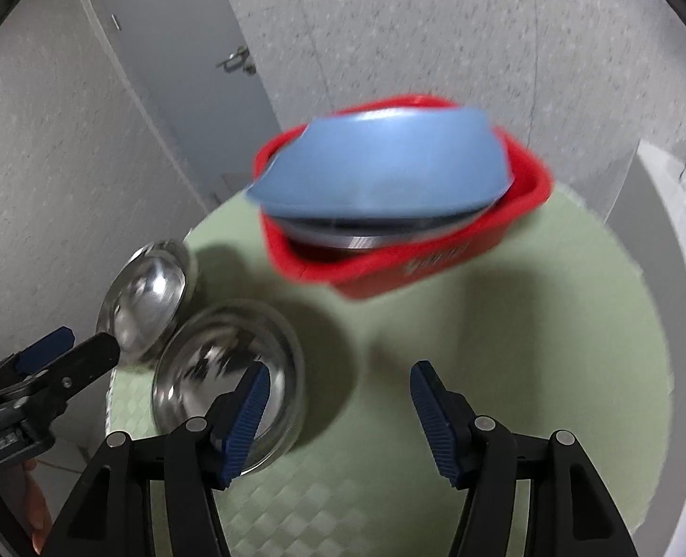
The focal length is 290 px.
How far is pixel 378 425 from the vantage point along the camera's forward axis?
167mm

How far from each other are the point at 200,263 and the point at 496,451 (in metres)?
0.322

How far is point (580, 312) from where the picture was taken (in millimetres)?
171

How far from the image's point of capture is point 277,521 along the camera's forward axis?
5.39 inches

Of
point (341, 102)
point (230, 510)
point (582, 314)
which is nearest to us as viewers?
point (230, 510)

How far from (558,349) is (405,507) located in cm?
14.7

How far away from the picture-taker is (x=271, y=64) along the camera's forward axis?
736mm

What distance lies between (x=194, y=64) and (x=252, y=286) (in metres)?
1.197

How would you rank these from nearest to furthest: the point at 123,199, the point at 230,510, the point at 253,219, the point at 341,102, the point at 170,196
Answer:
1. the point at 230,510
2. the point at 253,219
3. the point at 341,102
4. the point at 123,199
5. the point at 170,196

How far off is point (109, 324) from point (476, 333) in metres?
0.314

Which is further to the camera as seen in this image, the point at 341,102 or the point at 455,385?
the point at 341,102

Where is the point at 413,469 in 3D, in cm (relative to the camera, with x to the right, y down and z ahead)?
(4.4, 11.5, 14.5)

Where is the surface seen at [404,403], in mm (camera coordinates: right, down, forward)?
(40, 80, 172)

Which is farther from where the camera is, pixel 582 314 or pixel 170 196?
pixel 170 196

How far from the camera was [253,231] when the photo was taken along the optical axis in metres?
0.309

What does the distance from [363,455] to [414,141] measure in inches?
9.92

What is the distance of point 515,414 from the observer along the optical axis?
5.82 inches

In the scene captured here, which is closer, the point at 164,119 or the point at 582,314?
the point at 582,314

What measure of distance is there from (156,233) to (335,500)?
6.022ft

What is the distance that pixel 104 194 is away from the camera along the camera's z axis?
1126mm

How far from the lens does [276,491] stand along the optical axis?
15.0 cm

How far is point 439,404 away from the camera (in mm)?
84

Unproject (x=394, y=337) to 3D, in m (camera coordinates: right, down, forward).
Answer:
(0.037, 0.041, 0.201)
